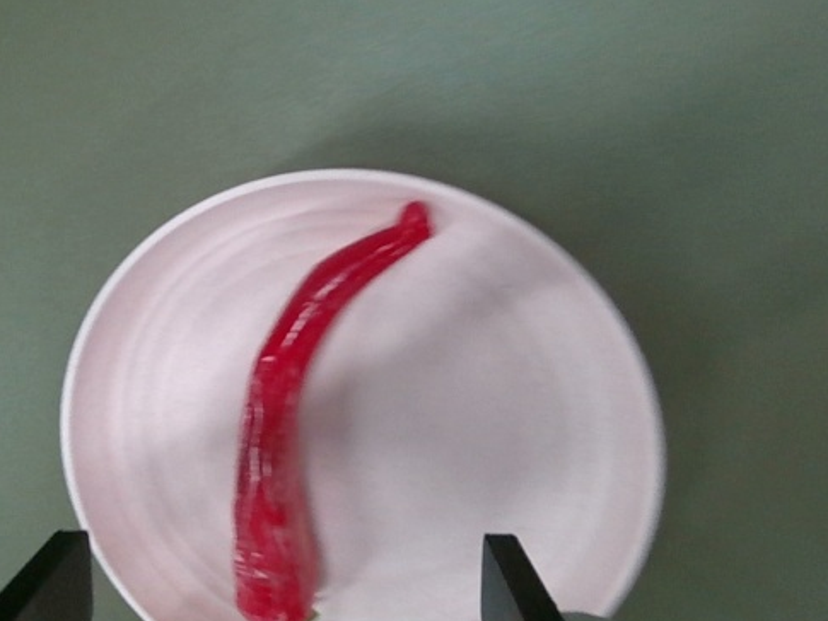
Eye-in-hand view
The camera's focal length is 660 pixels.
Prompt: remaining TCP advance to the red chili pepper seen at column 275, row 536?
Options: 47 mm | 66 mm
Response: 66 mm

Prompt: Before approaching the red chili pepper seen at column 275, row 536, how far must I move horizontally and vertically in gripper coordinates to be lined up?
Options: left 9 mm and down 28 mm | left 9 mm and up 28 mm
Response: left 9 mm and down 28 mm

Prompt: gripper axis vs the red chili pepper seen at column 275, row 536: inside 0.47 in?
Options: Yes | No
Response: No

